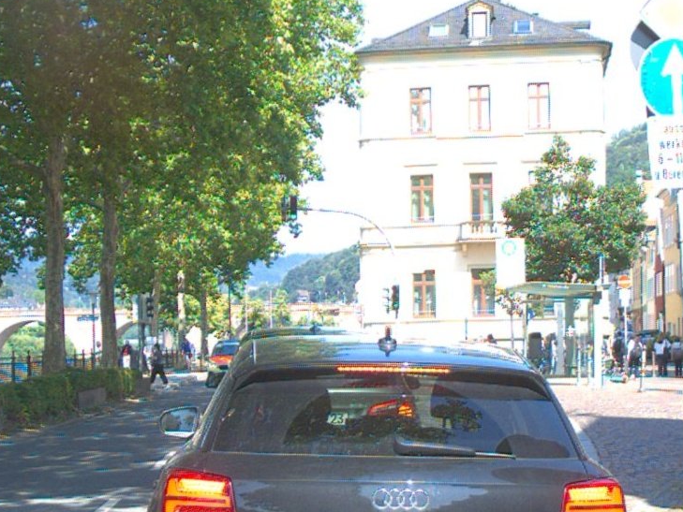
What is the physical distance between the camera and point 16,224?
49340mm

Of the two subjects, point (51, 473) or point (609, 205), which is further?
point (609, 205)

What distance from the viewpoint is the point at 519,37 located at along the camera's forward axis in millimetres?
69263

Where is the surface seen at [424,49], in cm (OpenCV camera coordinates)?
(380, -895, 6928)

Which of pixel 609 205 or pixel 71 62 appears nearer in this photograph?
pixel 71 62

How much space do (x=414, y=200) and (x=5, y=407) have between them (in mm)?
42921

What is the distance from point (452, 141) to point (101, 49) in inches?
1387

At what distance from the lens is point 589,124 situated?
225 ft

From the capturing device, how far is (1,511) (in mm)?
13870

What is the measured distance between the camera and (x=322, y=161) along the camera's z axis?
161 feet

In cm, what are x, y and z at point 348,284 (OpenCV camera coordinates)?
(36, 124, 6916)

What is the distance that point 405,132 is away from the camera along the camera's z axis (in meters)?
69.6

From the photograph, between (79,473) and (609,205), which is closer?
(79,473)

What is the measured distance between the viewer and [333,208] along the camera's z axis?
181 feet

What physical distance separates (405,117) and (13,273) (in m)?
26.2

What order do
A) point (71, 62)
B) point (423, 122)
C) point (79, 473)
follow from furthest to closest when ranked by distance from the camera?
point (423, 122) → point (71, 62) → point (79, 473)

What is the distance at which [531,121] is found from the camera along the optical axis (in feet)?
227

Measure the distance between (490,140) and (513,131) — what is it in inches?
43.6

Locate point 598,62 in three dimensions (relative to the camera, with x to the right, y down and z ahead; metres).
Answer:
(11.64, -8.36, 68.99)

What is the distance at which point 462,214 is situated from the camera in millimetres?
69037

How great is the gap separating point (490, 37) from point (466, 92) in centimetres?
263

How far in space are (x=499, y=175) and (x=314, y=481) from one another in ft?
212

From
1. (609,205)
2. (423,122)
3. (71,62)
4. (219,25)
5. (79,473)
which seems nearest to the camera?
(79,473)
